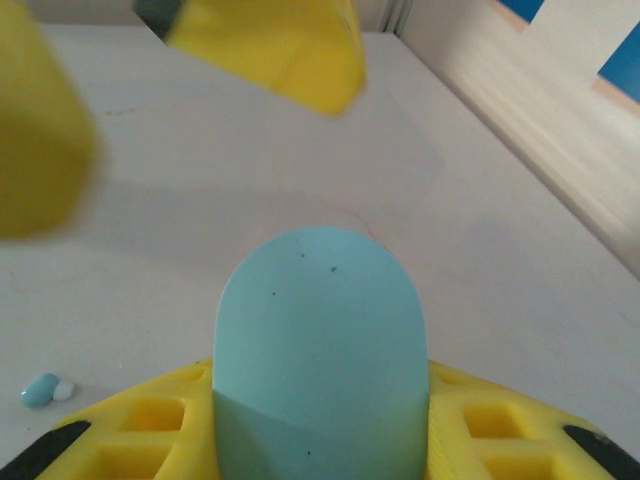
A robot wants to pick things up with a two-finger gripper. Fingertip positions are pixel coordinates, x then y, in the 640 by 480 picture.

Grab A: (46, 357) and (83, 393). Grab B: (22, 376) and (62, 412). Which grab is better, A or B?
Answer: B

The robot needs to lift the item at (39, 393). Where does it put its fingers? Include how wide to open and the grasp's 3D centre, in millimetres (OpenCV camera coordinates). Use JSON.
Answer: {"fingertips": [[32, 370], [57, 414]], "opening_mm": 36, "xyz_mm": [-175, 97, 249]}

